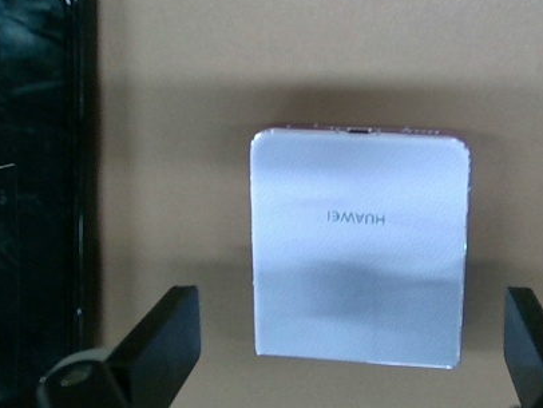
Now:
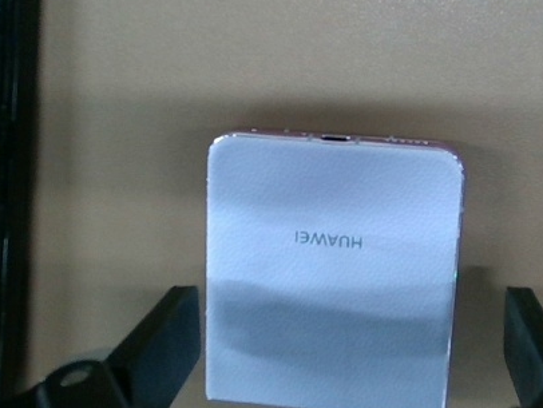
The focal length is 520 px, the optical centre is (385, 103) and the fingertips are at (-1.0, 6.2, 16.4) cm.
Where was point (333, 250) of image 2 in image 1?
[360, 226]
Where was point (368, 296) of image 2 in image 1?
[391, 264]
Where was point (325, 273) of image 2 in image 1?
[354, 246]
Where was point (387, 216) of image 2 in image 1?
[405, 196]
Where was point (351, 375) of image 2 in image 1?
[378, 331]
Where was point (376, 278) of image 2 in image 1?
[398, 249]
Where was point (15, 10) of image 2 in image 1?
[80, 30]
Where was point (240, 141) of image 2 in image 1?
[277, 136]
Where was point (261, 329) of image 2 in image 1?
[301, 295]
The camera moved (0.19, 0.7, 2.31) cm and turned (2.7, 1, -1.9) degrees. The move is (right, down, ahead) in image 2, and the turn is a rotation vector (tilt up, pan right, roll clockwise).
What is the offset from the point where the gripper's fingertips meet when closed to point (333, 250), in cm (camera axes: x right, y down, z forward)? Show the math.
Same point in image 1: (360, 226)
Lens distortion: small
With the camera's turn undone = (360, 226) rotated by (-2.7, -1, 1.9) degrees = (346, 251)
Disparity in x = 346 - 333 = 13 px
Pixels from centre = 346 - 385 = -39 px
Depth = (focal length * move right - pixels from centre * move ahead) / disparity = (520 * 0.19 - (-39) * 2.31) / 13 = (98.8 - (-90.09)) / 13 = 188.89 / 13 = 14.5 cm
Right of the camera = (x - centre x) * depth / focal length = (333 - 385) * 14.5 / 520 = -1.4 cm
Down from the camera = (y - centre y) * depth / focal length = (250 - 103) * 14.5 / 520 = 4.1 cm
Offset = (right, down, depth) - fingertips = (-1.4, 4.1, 14.5) - (-1.0, 6.2, 16.4) = (-0.4, -2.1, -1.9) cm
Would closing now pinch that exact spot? no
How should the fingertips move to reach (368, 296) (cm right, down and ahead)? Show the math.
Same point in image 1: (391, 264)
Lens distortion: small
With the camera's turn undone = (391, 264) rotated by (-2.7, -1, 1.9) degrees = (376, 291)
Disparity in x = 376 - 368 = 8 px, too small to triangulate
Estimated depth ~ 15.1 cm
Right of the camera = (x - centre x) * depth / focal length = (368 - 385) * 15.1 / 520 = -0.5 cm
Down from the camera = (y - centre y) * depth / focal length = (296 - 103) * 15.1 / 520 = 5.6 cm
Offset = (right, down, depth) - fingertips = (-0.5, 5.6, 15.1) - (-1.0, 6.2, 16.4) = (0.5, -0.6, -1.3) cm
Would closing now pinch that exact spot? yes
